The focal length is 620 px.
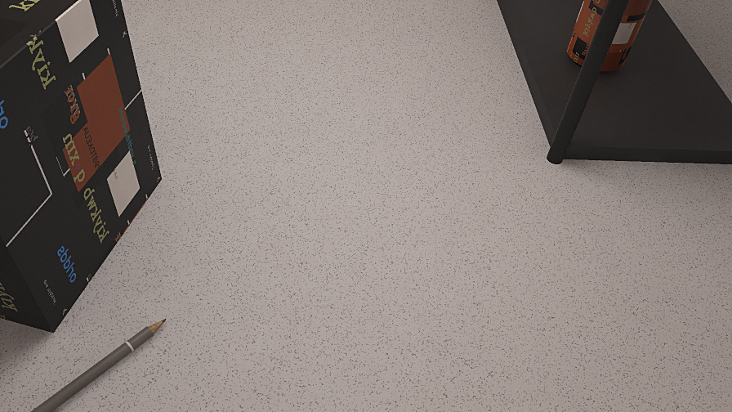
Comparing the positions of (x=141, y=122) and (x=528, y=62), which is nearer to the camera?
(x=141, y=122)

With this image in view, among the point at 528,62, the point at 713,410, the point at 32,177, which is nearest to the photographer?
the point at 32,177

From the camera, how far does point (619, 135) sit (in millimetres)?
607

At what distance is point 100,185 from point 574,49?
0.504 metres

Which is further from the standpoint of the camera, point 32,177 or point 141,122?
point 141,122

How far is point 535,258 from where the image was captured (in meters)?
0.513

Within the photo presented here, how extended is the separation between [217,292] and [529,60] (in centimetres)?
43.1

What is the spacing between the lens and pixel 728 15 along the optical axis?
83.2cm

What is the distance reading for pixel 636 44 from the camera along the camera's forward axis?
2.389 ft

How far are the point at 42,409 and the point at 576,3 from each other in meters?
0.727

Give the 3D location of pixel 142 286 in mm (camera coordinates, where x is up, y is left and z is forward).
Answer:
(-61, 168, 465)

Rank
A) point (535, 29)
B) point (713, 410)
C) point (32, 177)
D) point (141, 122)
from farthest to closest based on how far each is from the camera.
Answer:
point (535, 29), point (141, 122), point (713, 410), point (32, 177)

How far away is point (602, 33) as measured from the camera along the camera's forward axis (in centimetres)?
49.5

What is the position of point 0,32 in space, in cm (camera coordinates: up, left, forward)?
(9.8, 20.5, 34.7)

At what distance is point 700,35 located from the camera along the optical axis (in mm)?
789

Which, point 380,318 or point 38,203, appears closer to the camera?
point 38,203

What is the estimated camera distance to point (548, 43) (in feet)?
2.343

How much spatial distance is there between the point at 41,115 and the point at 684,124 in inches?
22.79

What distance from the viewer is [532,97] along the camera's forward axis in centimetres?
66.9

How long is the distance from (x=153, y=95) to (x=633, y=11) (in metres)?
0.490

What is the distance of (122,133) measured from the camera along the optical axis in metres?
0.461

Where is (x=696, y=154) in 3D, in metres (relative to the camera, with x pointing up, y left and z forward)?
(0.050, -0.324, 0.606)

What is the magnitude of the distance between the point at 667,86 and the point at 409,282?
39.7cm
